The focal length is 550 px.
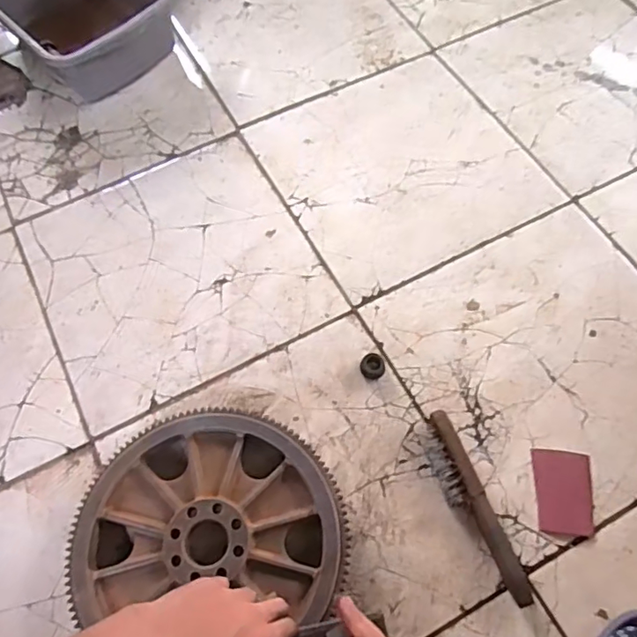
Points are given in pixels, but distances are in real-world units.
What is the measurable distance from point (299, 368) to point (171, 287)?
0.235 meters

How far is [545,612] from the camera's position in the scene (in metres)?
0.616

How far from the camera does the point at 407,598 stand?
24.51 inches

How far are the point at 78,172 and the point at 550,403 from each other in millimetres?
830

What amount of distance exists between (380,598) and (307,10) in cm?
104.1

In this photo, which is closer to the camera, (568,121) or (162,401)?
(162,401)

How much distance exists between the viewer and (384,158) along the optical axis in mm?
919

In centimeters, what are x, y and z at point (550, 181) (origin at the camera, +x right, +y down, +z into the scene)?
(37.2, -21.9, 89.1)

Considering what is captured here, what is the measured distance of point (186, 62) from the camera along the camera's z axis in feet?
3.435

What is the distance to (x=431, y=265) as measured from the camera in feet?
2.716

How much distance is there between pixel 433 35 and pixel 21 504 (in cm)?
103.3

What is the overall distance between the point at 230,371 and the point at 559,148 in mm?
650

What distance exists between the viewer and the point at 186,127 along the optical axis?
962 mm

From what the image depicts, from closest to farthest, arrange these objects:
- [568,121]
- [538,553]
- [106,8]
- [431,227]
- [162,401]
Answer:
[538,553] → [162,401] → [431,227] → [568,121] → [106,8]

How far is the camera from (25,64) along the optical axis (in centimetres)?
102.7

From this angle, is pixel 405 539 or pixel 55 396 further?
pixel 55 396

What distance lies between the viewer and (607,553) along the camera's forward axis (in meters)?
0.641

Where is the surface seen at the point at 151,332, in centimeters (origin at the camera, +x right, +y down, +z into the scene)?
(-24.0, 2.1, 78.5)

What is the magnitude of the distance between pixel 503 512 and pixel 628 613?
162mm

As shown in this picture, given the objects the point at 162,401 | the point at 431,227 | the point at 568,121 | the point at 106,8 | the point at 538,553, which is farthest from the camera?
the point at 106,8

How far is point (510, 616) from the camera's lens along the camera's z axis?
0.610 metres

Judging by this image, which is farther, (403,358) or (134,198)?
(134,198)

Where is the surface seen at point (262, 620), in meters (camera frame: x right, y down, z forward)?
(-0.041, 0.223, 0.392)
